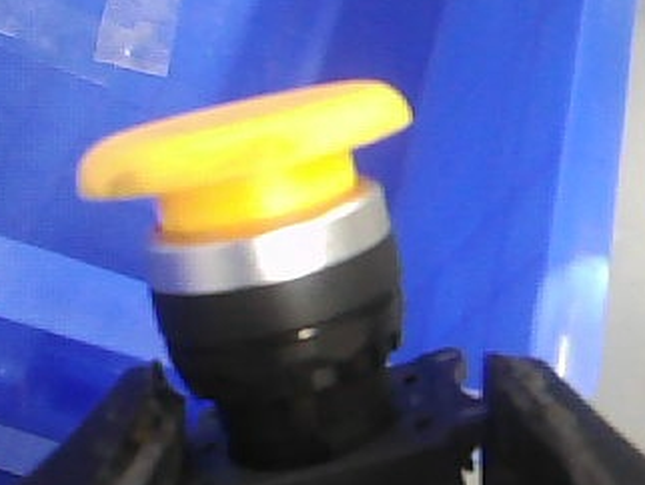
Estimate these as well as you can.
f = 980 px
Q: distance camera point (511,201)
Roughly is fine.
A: 256 mm
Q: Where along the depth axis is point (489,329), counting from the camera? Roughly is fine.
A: 237 mm
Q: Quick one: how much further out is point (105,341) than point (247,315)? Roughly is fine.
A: 83 mm
